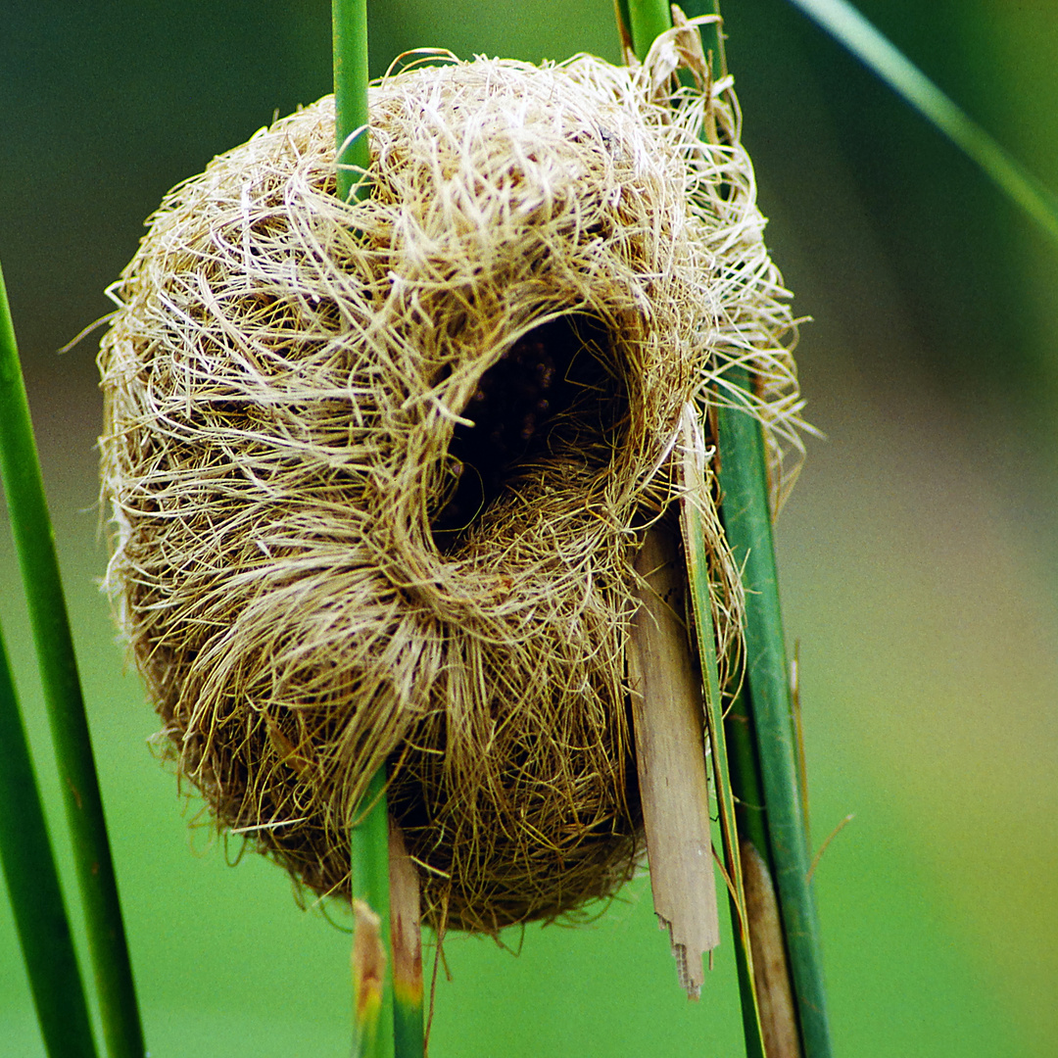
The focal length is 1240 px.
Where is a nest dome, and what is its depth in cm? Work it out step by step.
Pixel: (424, 462)
Edge pixels: (322, 888), (526, 69)
Size in the image = √((526 − 322)² + (888 − 69)²) = 844 px
Physical size ≈ 14.4 cm
Distance = focal length × physical size / size in the image = 1240 × 14.4 / 844 = 21.2 cm
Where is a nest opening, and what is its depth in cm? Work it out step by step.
Pixel: (530, 417)
Edge pixels: (431, 529), (608, 332)
Size in the image = √((608 − 431)² + (529 − 332)²) = 265 px
Physical size ≈ 4.9 cm
Distance = focal length × physical size / size in the image = 1240 × 4.9 / 265 = 22.9 cm
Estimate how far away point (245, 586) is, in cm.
20.7
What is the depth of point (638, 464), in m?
0.21
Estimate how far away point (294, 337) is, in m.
0.20
